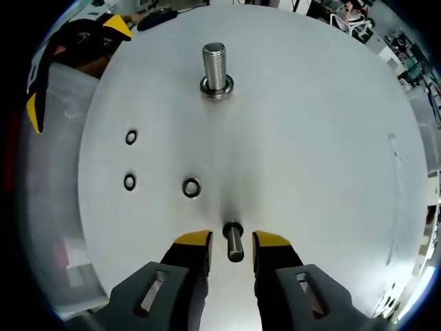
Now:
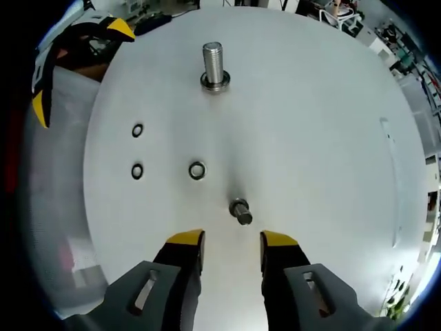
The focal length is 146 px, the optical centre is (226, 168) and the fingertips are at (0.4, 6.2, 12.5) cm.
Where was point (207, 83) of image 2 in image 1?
[208, 89]
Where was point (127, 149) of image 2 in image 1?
[120, 157]
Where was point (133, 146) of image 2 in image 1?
[126, 154]
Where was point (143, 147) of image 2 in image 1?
[137, 156]
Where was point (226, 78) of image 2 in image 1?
[229, 84]
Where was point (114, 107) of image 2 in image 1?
[110, 109]
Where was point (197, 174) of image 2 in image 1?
[192, 192]
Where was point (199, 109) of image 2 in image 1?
[197, 118]
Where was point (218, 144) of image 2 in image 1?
[215, 158]
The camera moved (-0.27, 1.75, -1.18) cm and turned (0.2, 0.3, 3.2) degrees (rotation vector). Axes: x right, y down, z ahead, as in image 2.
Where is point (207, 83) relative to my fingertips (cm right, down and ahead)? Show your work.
Match in image 1: (208, 89)
Lens distortion: too large to triangulate
Estimated depth: about 14.9 cm
Right of the camera: about -2.2 cm
Down from the camera: about -9.9 cm
Offset = (right, down, depth) - fingertips = (-2.2, -9.9, 14.9) - (0.4, 6.2, 12.5) = (-2.6, -16.1, 2.4) cm
Between the fingers? no
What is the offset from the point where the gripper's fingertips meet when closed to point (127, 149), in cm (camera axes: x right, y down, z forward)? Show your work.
Match in image 1: (120, 157)
Lens distortion: too large to triangulate
Estimated depth: about 15.3 cm
Right of the camera: about -12.6 cm
Down from the camera: about -2.4 cm
Offset = (right, down, depth) - fingertips = (-12.6, -2.4, 15.3) - (0.4, 6.2, 12.5) = (-13.0, -8.6, 2.8) cm
Between the fingers? no
